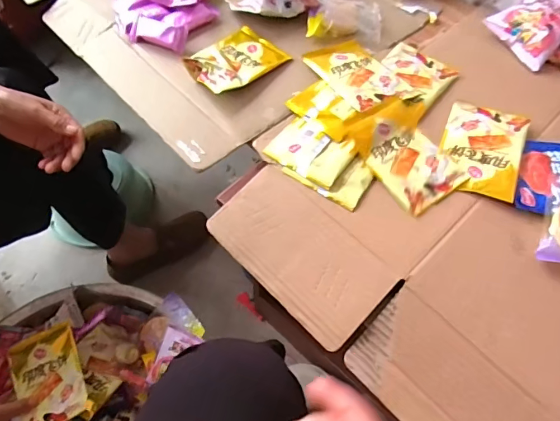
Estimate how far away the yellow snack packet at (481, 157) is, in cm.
56.4
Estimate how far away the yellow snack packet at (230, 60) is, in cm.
63.2
